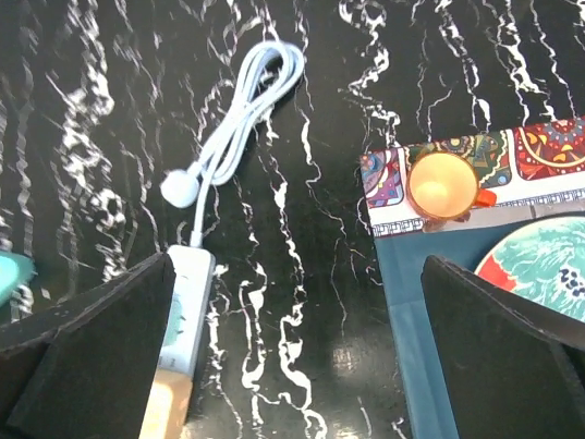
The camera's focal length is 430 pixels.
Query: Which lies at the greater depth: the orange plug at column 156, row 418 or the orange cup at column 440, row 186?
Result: The orange cup.
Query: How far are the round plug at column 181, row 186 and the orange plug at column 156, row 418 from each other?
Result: 21.3 cm.
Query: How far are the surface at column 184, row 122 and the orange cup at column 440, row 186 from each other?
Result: 28.5 cm.
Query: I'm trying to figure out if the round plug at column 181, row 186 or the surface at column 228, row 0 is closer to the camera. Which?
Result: The round plug at column 181, row 186.
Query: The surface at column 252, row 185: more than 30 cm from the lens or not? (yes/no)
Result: Yes.
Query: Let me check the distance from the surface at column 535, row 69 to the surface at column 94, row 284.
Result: 53.4 cm.
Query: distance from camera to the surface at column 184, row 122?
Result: 48.0 cm.
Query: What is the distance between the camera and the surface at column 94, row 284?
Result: 45.0 cm.
